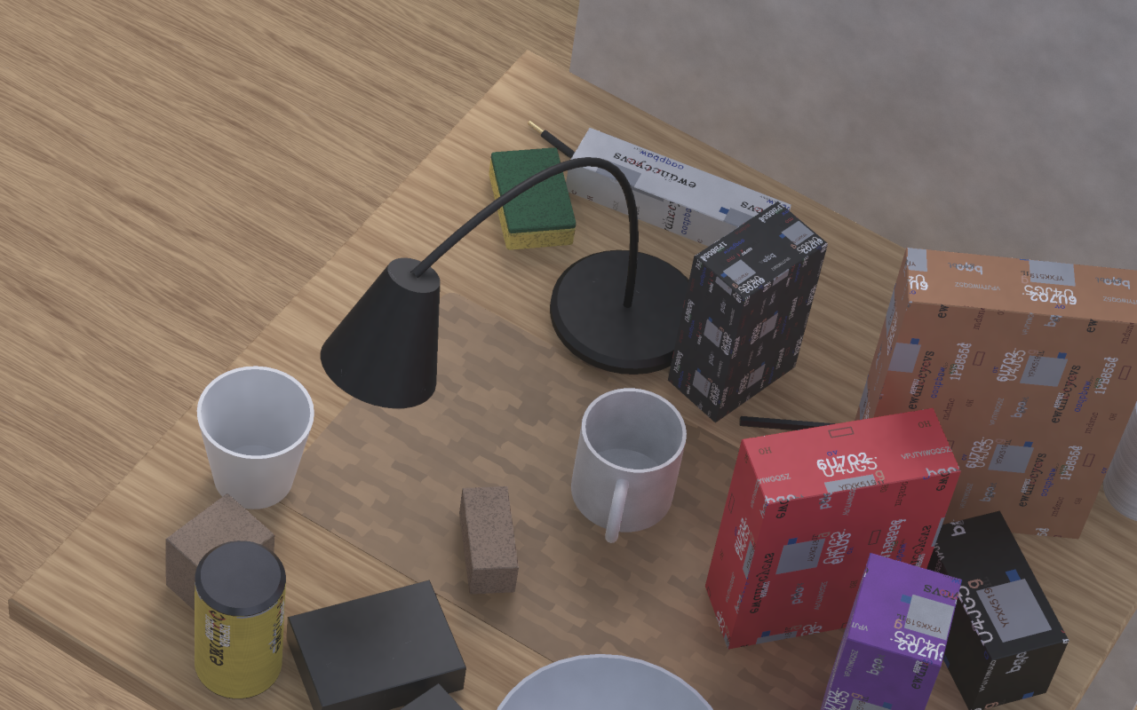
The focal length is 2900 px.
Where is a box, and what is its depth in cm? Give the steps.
Position in the image: (996, 615)
Edge pixels: (943, 524), (1029, 696)
Apparent span = √((1029 − 943)² + (696 − 524)²) = 192 px
Real span ≈ 14.9 cm
Depth = focal length × real span / apparent span = 2900 × 14.9 / 192 = 225.1 cm
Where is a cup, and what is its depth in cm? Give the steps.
Position in the image: (255, 433)
Edge pixels: (229, 493), (269, 367)
Apparent span = √((269 − 229)² + (493 − 367)²) = 132 px
Real span ≈ 10.4 cm
Depth = focal length × real span / apparent span = 2900 × 10.4 / 132 = 228.5 cm
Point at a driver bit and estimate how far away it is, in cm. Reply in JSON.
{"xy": [779, 423], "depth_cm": 239.4}
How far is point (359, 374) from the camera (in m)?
2.116
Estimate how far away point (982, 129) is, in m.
2.559
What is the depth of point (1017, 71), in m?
2.492
